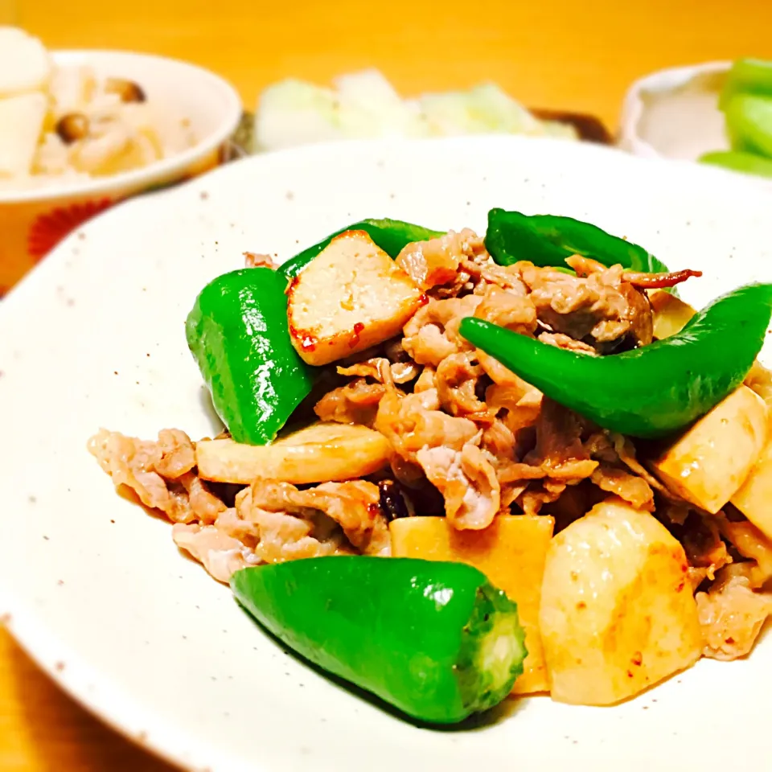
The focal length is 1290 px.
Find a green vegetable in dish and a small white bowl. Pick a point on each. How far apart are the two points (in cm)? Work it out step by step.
Green vegetable in dish: pixel (395, 629), depth ≈ 23.6 cm
Small white bowl: pixel (675, 112), depth ≈ 47.0 cm
Offset across the image ≈ 17.7 cm
Depth offset = 47.0 - 23.6 = 23.4 cm
Total distance = √(offset across the image² + depth offset²) = √(17.7² + 23.4²) = 29.3 cm
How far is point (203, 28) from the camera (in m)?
0.581
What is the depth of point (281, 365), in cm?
27.3
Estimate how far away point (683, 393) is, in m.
0.254
